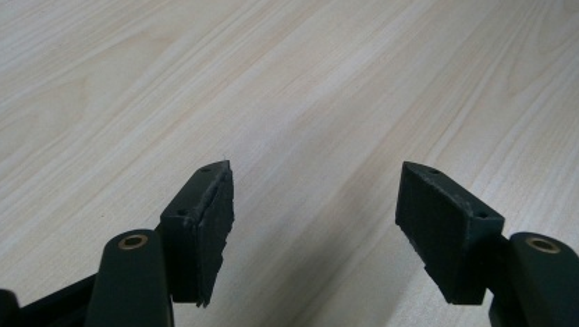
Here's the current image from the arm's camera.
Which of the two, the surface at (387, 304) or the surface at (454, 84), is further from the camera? The surface at (454, 84).
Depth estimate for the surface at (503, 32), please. 18.1 centimetres.
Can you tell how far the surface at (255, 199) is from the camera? 14.1 centimetres.
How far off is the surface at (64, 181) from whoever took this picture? 14.4 centimetres.
